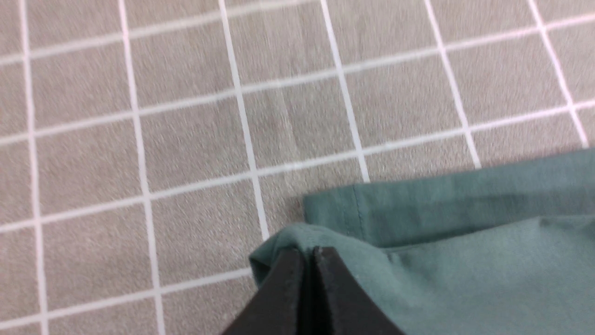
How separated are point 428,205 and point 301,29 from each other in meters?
0.102

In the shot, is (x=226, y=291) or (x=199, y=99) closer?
(x=226, y=291)

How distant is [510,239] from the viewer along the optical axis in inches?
7.04

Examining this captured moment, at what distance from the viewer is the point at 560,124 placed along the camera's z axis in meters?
0.188

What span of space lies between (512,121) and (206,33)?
149 millimetres

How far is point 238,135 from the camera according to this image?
0.632 feet

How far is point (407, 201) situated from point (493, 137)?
49 mm

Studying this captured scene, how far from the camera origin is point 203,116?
19.6 cm

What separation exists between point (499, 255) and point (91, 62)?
206 millimetres

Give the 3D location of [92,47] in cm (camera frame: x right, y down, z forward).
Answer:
(-10.1, -6.1, 20.6)

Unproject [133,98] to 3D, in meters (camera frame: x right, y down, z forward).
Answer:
(-0.079, -0.035, 0.199)

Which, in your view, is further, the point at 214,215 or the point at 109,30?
the point at 109,30

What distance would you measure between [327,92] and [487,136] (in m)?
0.074

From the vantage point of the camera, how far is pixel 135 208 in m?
0.186

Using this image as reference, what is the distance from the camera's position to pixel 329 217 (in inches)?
7.17

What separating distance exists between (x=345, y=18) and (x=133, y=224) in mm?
138

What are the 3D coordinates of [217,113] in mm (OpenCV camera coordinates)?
(-38, -28, 196)

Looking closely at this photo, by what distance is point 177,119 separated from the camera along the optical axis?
19.6 cm

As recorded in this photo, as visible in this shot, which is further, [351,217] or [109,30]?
[109,30]

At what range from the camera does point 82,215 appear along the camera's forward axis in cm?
18.7

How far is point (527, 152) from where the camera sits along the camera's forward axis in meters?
0.185
